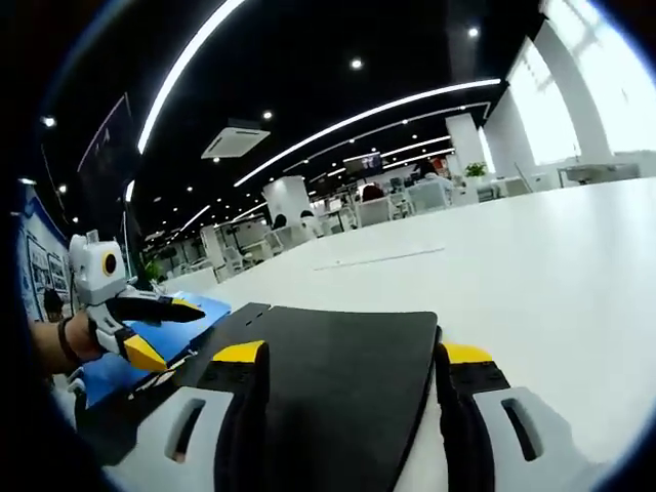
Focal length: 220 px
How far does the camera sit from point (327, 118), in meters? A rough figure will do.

3.8 meters

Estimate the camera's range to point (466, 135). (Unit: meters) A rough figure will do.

4.7 meters

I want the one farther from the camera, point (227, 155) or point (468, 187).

point (227, 155)

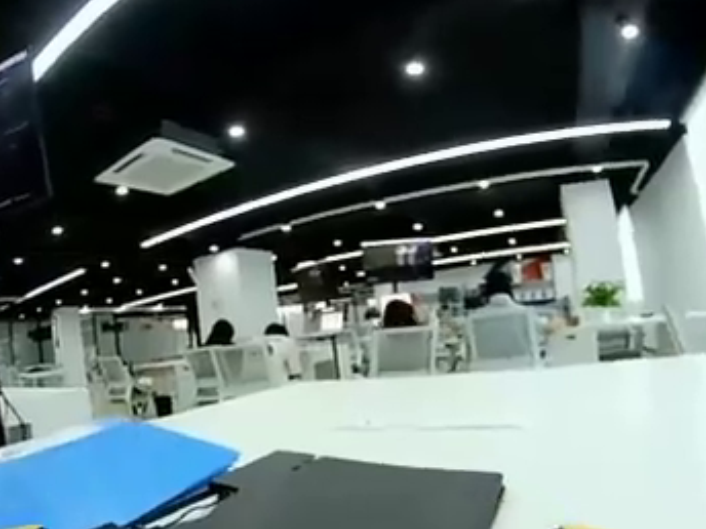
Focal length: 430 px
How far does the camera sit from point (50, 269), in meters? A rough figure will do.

4.9 meters

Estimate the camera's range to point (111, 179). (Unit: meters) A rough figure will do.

3.5 meters

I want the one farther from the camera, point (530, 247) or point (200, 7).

point (530, 247)

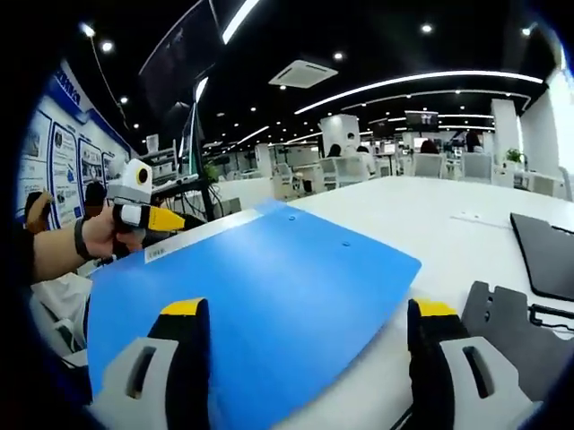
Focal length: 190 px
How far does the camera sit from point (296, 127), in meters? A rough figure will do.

5.2 meters

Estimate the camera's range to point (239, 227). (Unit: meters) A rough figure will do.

0.2 meters

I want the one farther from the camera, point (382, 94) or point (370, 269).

point (382, 94)

